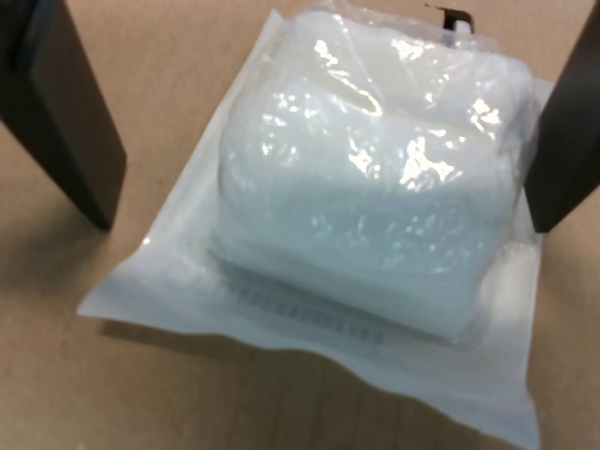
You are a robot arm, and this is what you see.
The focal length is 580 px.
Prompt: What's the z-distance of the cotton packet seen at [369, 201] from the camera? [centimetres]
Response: 8.9 cm.

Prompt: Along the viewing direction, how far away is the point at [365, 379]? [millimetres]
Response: 97 mm.

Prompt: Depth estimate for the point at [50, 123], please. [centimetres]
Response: 8.9 cm.

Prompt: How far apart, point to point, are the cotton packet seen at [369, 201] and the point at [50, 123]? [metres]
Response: 0.050 m.

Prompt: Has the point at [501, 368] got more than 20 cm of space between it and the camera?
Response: No.

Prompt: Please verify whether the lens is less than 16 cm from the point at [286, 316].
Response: Yes.

